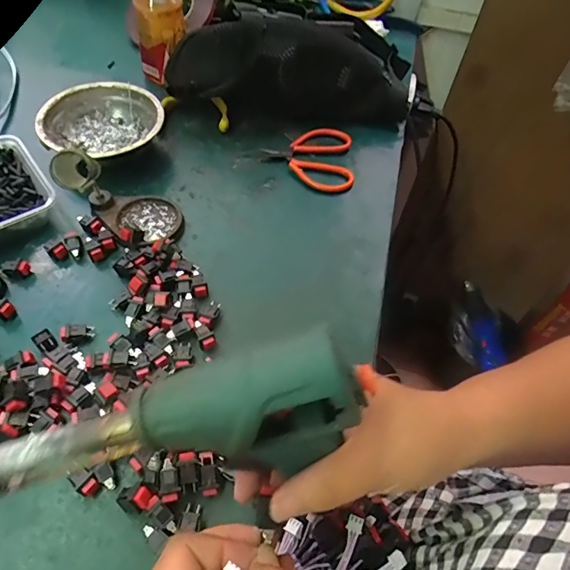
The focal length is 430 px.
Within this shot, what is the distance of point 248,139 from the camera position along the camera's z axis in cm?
50.6

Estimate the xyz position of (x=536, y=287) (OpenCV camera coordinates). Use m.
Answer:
(0.570, 0.006, 0.979)

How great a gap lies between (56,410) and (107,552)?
0.101 metres

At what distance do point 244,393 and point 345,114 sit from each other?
0.438m

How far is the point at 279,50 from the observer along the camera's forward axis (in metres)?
0.513

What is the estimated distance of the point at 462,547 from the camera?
222mm

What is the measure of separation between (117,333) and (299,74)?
0.366m

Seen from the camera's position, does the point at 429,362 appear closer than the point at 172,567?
No

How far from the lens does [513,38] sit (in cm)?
67.8

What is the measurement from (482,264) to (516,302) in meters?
0.130

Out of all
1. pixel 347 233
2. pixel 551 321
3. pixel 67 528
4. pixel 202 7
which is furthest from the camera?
pixel 551 321

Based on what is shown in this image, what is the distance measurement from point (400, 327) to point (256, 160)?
67.1cm

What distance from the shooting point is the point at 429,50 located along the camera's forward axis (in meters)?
0.678

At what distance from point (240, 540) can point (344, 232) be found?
307mm

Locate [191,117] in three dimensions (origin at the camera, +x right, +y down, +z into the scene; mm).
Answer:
(-112, -201, 518)

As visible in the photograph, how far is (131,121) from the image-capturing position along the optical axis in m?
0.495

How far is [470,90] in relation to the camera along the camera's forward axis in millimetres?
690

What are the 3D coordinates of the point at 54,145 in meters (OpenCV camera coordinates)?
(-0.231, -0.140, 0.433)

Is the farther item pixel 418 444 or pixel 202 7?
pixel 202 7

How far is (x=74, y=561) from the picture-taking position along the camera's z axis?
26.9 cm

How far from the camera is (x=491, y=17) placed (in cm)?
67.3

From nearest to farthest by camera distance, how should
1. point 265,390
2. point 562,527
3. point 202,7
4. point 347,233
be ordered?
point 265,390, point 562,527, point 347,233, point 202,7

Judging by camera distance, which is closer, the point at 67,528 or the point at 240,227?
the point at 67,528
